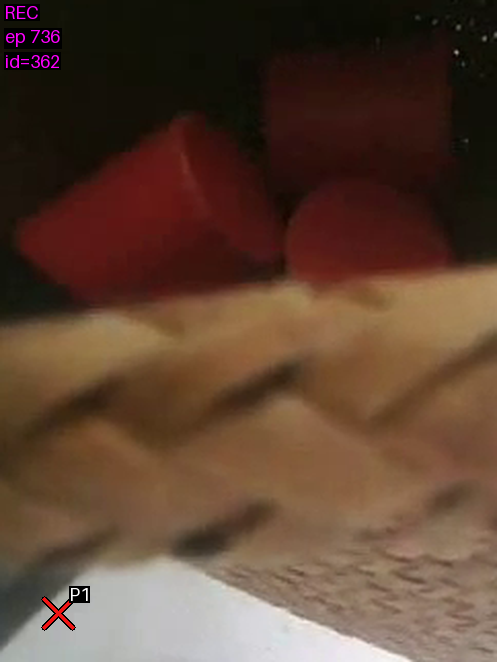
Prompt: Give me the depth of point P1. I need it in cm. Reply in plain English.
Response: Roughly 34.5 cm.

